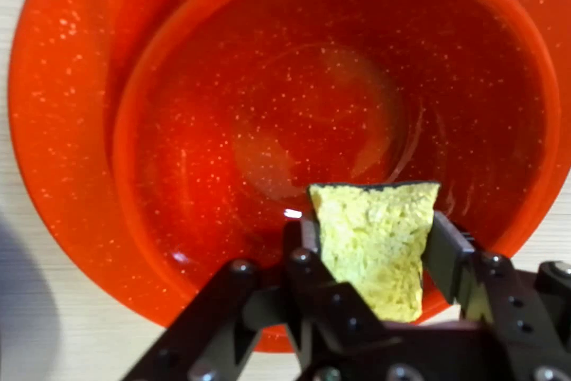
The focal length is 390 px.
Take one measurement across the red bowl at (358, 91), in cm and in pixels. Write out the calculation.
Physical size ≈ 18.1 cm
Edges: (113, 148), (557, 148)
Size in pixels = 557 - 113 = 444 px
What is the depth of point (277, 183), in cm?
20.1
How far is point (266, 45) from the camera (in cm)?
16.4
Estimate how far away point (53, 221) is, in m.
0.185
